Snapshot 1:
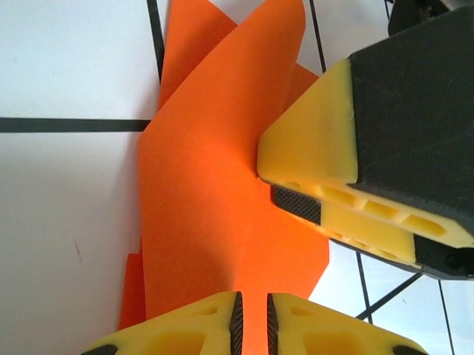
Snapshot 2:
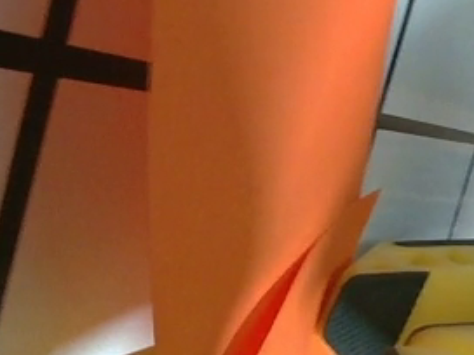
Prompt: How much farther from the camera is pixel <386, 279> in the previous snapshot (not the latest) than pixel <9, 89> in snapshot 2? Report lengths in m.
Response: 0.119

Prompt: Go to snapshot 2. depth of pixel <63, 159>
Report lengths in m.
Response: 0.087

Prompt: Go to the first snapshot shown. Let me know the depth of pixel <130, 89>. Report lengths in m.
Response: 0.112

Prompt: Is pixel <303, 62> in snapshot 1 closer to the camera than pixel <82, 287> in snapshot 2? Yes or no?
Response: no

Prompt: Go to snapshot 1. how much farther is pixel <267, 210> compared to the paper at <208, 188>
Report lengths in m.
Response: 0.022

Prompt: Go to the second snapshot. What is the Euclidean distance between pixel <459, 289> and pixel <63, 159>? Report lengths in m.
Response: 0.106

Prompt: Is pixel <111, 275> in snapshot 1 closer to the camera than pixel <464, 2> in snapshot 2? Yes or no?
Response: yes

